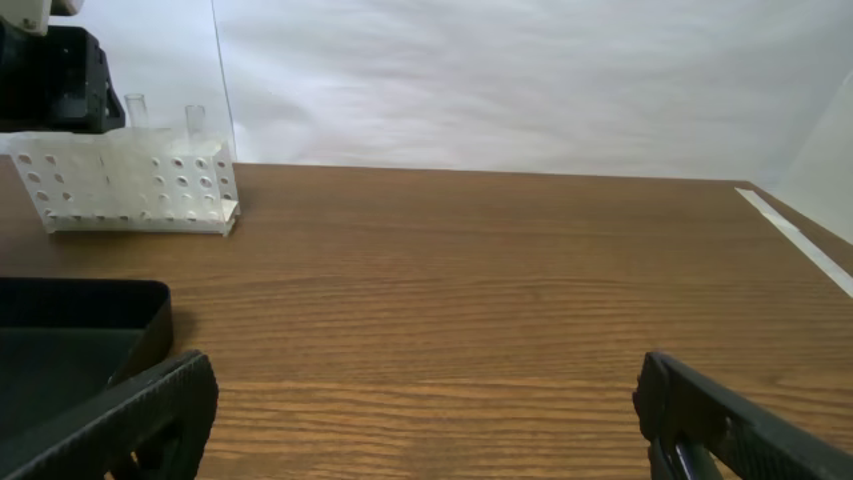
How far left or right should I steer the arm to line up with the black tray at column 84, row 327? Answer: Left 0.268 metres
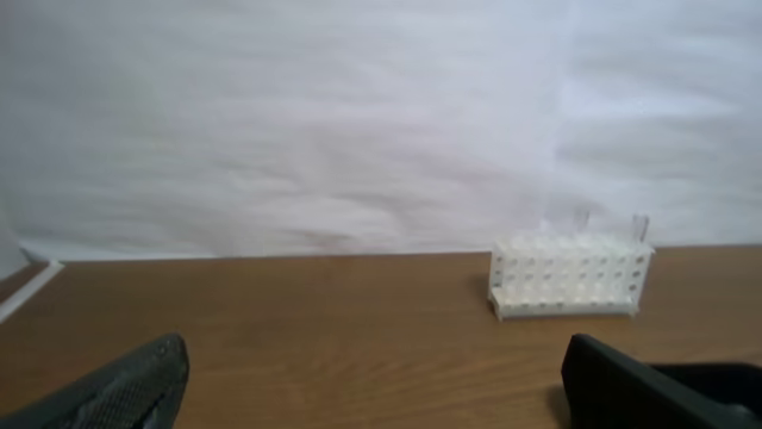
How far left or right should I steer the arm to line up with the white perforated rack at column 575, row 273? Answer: Right 0.239 metres
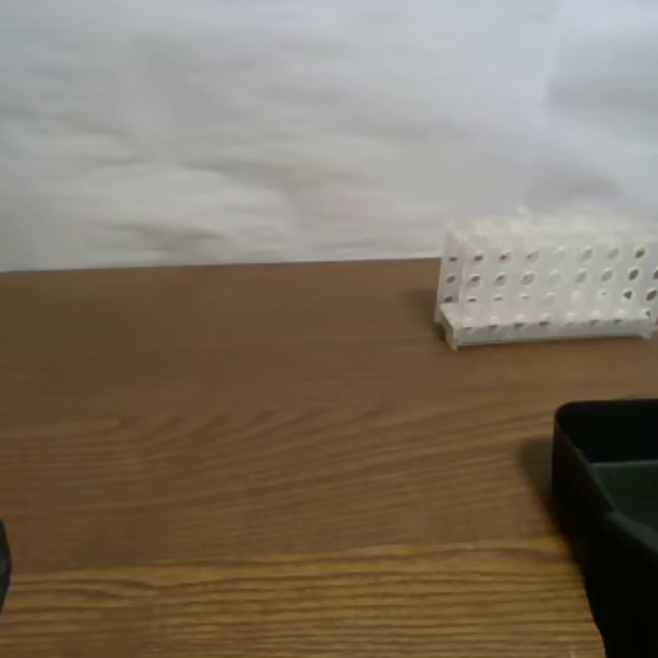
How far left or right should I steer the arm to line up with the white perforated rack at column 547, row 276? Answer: Right 0.188 metres
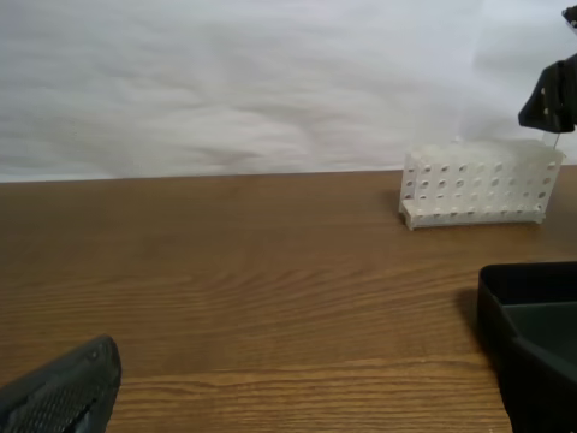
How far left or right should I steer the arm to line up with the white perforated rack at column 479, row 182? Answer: Right 0.194 metres
